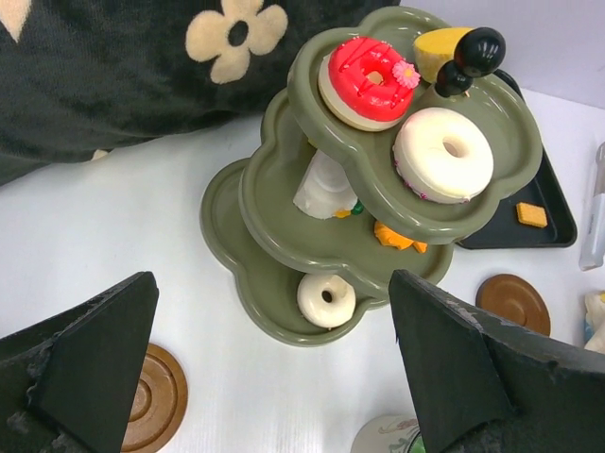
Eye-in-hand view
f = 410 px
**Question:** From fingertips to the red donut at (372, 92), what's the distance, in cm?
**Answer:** Roughly 17 cm

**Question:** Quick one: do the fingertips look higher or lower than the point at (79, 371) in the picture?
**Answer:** Higher

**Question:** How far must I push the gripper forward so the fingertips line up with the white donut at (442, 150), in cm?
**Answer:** Roughly 12 cm

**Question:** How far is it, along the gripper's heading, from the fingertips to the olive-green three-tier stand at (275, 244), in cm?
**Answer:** Roughly 13 cm

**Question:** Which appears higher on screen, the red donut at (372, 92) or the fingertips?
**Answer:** The red donut at (372, 92)

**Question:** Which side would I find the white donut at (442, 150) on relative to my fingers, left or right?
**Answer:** Right

